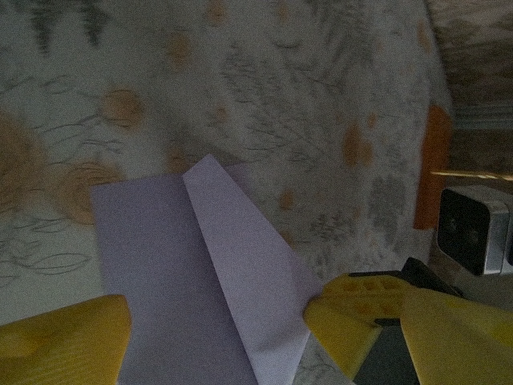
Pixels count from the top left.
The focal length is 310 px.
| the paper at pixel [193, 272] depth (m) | 0.18 |
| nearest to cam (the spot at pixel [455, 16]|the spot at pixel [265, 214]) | spot at pixel [265, 214] |
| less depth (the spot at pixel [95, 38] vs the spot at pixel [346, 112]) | spot at pixel [95, 38] |
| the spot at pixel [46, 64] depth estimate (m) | 0.12 |
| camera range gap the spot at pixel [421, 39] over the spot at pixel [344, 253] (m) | 0.12 |
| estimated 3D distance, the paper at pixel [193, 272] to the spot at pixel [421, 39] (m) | 0.48 |
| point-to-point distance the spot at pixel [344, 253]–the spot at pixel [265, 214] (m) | 0.15 |
